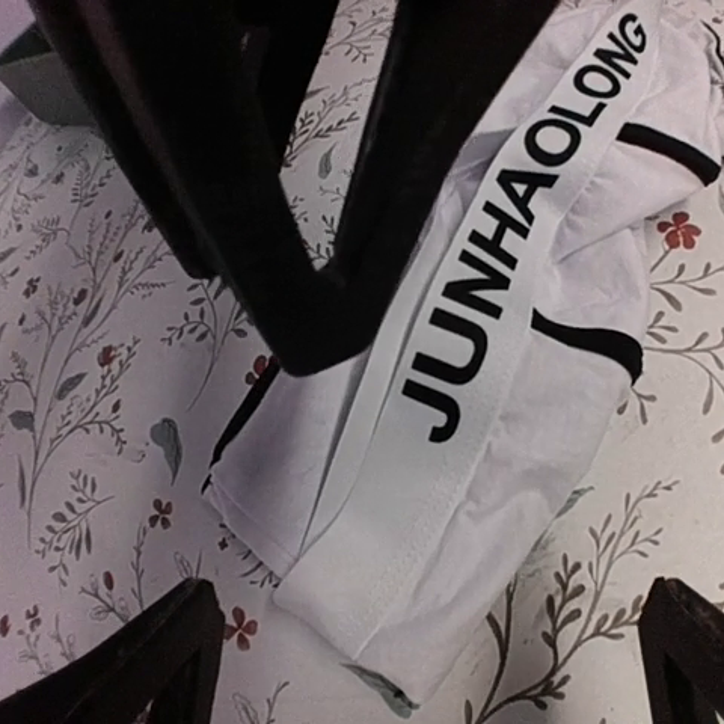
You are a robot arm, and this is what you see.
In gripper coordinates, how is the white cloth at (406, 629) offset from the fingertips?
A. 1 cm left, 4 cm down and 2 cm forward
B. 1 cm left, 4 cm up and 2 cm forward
A
